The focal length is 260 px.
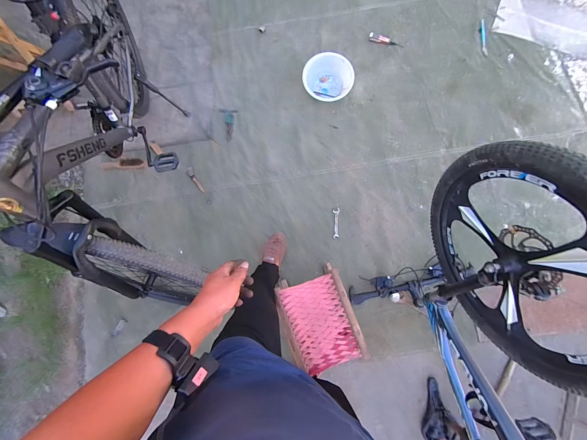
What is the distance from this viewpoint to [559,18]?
1.37 meters

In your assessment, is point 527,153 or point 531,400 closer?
point 527,153

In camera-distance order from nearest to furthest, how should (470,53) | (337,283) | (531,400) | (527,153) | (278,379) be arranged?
1. (278,379)
2. (527,153)
3. (337,283)
4. (531,400)
5. (470,53)

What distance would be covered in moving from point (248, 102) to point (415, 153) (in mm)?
887

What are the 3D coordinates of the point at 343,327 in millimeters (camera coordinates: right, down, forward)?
(174, 370, 890)

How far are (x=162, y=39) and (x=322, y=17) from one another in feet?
2.83

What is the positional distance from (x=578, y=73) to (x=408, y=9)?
939 millimetres

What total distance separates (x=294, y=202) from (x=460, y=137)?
0.89 metres

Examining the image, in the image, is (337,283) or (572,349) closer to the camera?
(337,283)

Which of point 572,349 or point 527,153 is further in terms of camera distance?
point 572,349

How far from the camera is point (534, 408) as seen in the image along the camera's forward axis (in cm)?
108.1

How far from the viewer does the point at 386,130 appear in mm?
1306

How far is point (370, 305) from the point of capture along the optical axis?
3.924 feet

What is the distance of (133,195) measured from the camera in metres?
1.30

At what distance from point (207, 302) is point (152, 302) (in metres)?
1.03

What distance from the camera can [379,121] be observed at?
1314 millimetres

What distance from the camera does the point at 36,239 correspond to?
1.721 feet

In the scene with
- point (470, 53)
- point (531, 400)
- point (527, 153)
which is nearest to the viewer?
point (527, 153)

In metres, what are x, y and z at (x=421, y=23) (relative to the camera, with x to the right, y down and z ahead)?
(0.679, -1.043, 1.370)

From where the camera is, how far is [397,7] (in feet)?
4.53

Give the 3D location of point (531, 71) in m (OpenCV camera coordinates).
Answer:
(1.231, -0.766, 1.334)

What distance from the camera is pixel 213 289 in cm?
42.3

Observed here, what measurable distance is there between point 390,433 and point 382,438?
0.04m
